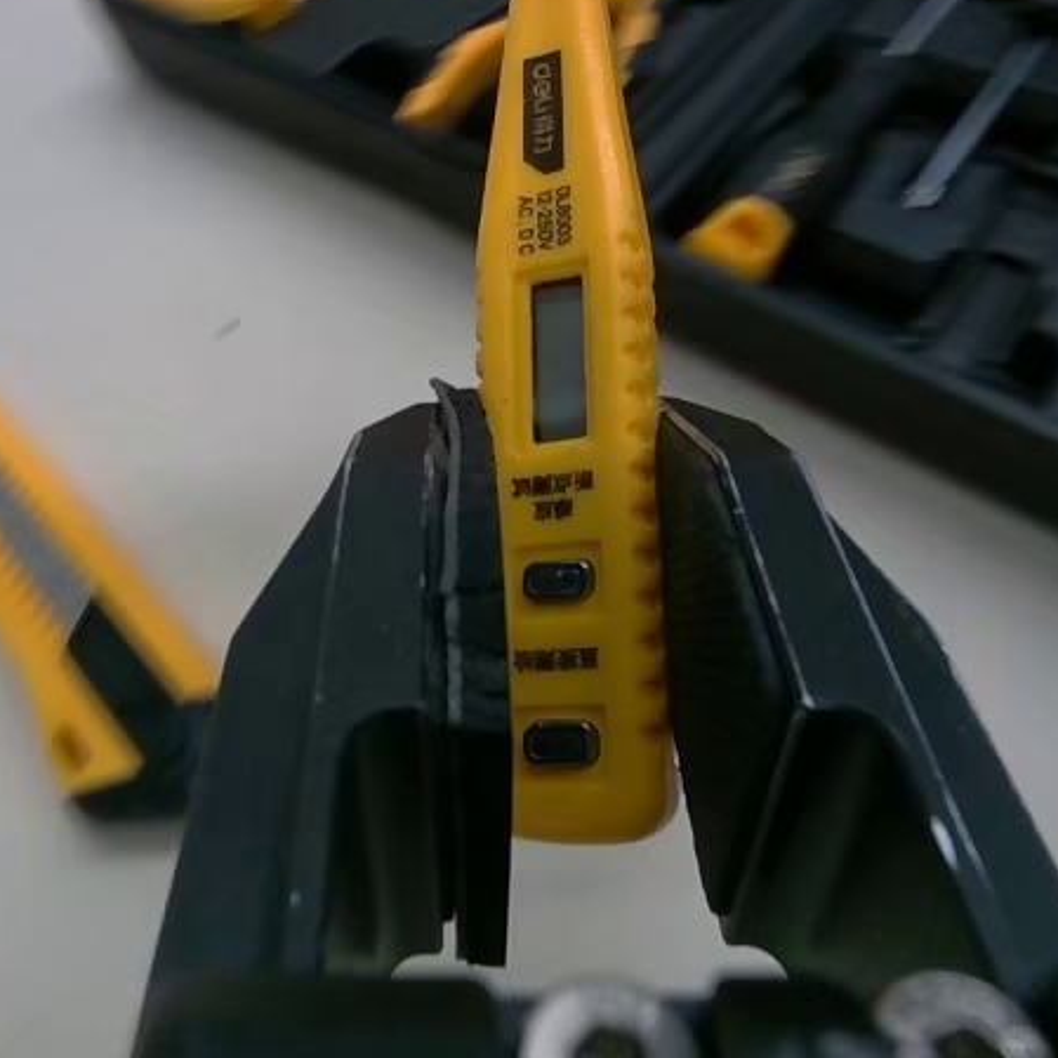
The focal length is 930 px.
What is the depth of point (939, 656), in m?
0.06
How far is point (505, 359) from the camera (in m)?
0.09
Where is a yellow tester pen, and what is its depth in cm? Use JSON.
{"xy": [561, 375], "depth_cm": 8.5}
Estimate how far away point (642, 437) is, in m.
0.08
